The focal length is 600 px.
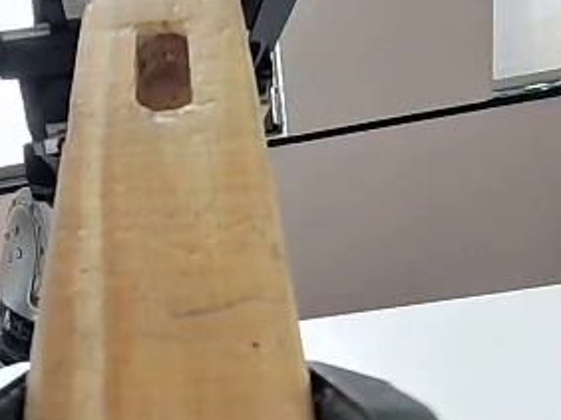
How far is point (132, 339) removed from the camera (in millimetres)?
87

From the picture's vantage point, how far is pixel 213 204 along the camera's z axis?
0.11 m

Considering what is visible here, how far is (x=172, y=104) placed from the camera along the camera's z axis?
0.13 meters

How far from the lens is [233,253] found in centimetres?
10.0

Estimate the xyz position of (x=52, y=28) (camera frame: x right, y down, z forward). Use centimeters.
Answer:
(-7.8, -6.1, 21.4)

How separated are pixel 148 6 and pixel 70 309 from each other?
0.290ft

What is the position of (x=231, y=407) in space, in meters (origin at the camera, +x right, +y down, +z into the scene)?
(-0.007, 0.027, 0.081)

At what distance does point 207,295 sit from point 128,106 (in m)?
0.05

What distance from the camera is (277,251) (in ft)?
0.33

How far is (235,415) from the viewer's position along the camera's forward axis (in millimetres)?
80

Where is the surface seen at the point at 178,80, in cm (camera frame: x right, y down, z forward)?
(-2.2, -2.7, 13.4)

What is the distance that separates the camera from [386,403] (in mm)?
77

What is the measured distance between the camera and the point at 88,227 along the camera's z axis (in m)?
0.10

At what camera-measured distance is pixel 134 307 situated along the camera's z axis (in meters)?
0.09
